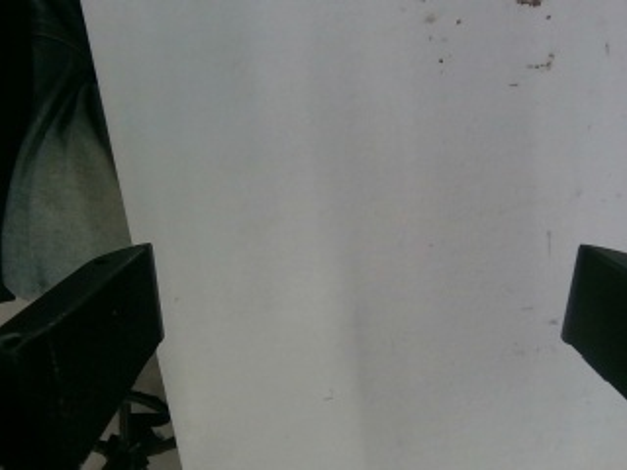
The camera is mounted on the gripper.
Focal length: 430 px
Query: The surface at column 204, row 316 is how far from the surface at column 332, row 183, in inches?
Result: About 4.3in
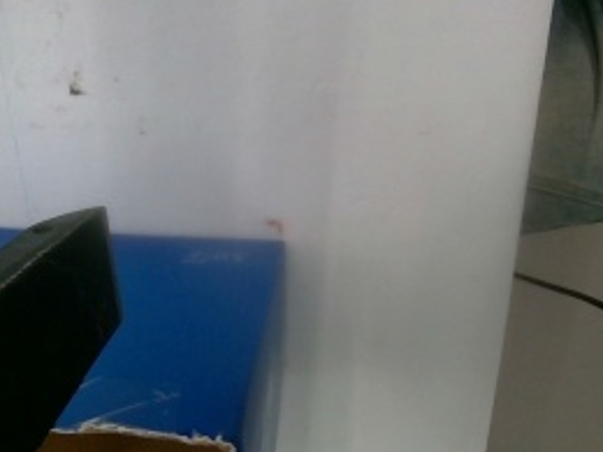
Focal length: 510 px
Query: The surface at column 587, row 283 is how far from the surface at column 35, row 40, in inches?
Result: About 39.9in
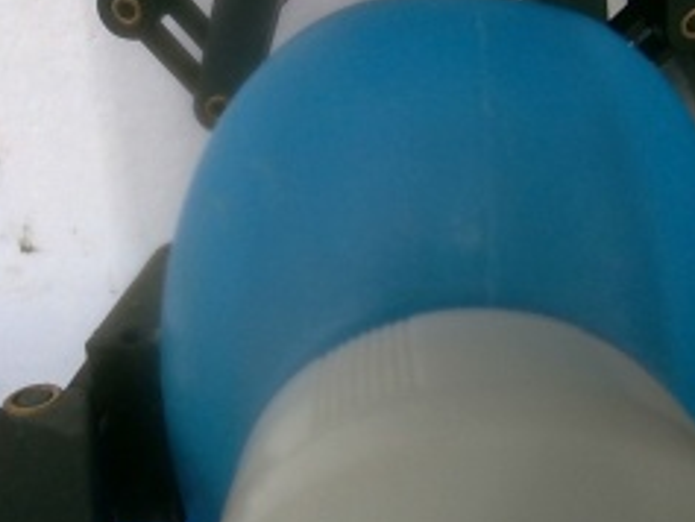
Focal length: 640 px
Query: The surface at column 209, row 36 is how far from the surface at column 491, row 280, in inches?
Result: About 2.4in
